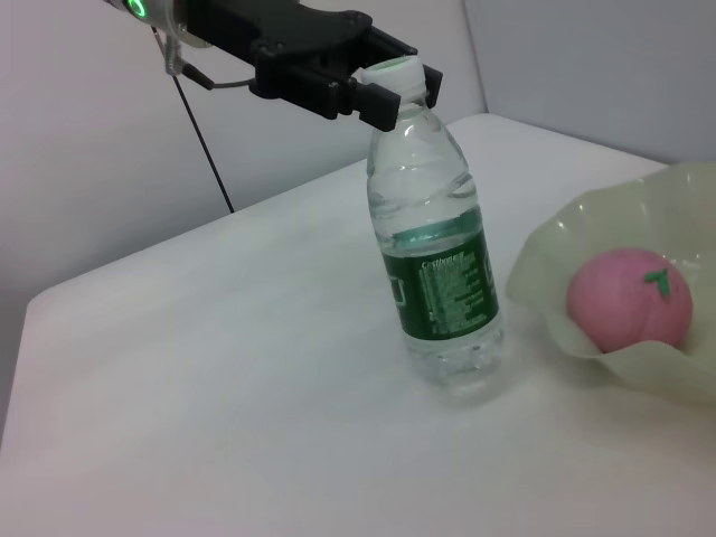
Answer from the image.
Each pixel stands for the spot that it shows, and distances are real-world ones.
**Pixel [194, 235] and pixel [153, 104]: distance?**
~15.6 cm.

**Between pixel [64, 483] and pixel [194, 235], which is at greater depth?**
Pixel [194, 235].

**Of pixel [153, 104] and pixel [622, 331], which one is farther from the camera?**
Pixel [153, 104].

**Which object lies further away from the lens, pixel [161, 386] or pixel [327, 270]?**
Pixel [327, 270].

